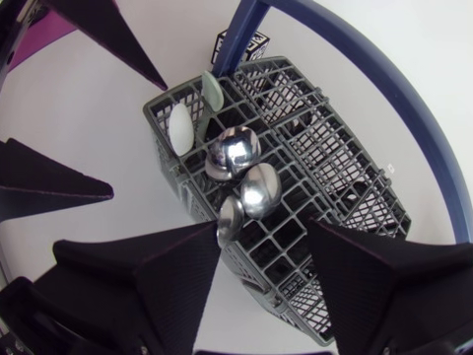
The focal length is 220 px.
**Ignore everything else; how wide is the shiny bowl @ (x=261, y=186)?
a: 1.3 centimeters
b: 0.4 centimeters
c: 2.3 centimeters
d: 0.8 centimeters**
c

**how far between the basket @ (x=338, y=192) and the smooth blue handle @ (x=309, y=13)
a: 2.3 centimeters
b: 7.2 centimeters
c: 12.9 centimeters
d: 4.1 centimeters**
c

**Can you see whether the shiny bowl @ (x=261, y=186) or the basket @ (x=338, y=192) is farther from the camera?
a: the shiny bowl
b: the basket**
b

